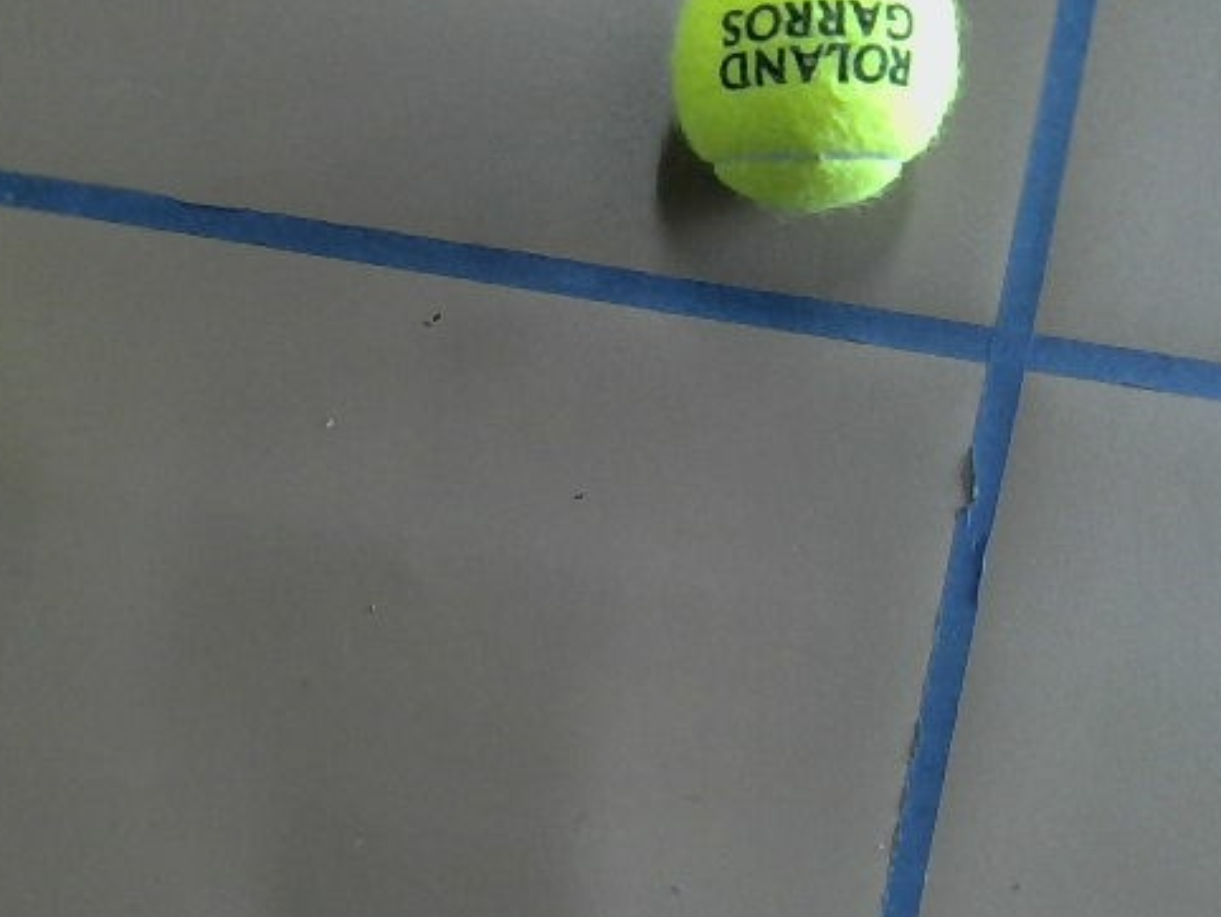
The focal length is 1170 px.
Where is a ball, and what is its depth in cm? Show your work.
Position in the image: (814, 84)
Edges: (675, 94), (953, 94)
Apparent size = 953 - 675 = 278 px
Actual size ≈ 6.6 cm
Depth = focal length × actual size / apparent size = 1170 × 6.6 / 278 = 27.8 cm
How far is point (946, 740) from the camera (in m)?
0.331
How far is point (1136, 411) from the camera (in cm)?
32.3
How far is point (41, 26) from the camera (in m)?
0.340
